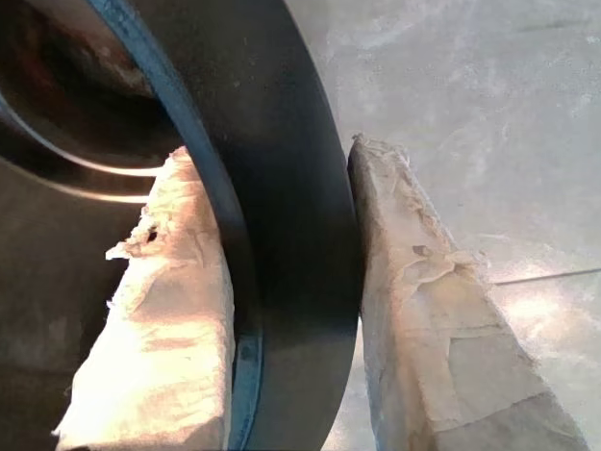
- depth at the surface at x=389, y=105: 71.8 cm.
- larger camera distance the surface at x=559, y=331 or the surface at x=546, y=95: The surface at x=559, y=331.
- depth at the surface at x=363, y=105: 71.4 cm.
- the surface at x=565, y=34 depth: 72.4 cm.
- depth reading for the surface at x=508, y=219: 79.3 cm.
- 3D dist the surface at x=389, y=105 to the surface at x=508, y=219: 21.4 cm.
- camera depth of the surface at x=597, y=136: 77.2 cm.
